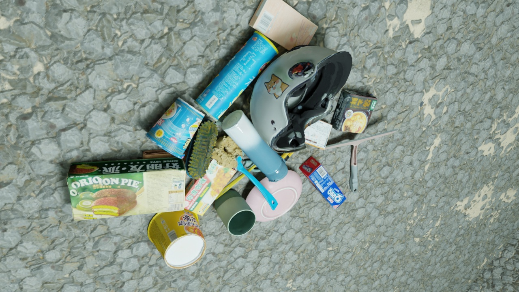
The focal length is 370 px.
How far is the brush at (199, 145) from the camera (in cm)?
87.7
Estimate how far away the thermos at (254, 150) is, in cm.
92.7
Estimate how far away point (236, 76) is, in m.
0.802
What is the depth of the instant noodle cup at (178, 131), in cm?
82.2
